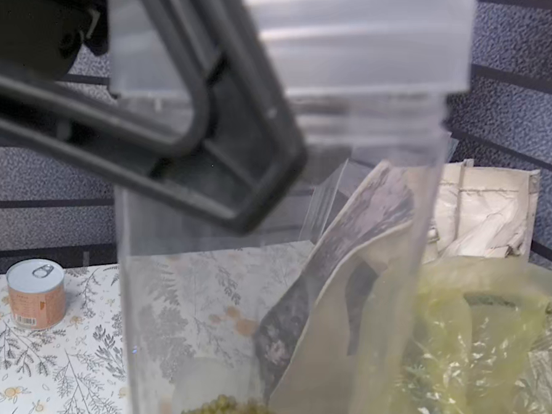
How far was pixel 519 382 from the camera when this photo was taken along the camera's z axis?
12.15 inches

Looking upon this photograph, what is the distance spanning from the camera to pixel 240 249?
2.84 inches

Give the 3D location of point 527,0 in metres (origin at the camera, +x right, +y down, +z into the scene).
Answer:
(0.326, -0.252, 0.683)

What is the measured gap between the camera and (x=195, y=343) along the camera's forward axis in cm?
8.8

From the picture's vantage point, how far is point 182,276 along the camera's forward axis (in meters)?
0.083

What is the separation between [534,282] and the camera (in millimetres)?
335

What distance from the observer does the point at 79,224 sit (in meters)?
0.682

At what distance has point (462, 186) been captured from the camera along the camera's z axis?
25.19 inches

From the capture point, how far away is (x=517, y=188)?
0.584 m

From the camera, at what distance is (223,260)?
7.5cm

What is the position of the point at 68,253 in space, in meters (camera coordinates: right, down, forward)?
(-0.374, 0.076, 0.689)

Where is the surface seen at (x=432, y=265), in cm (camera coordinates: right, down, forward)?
(11.2, 4.3, 33.0)
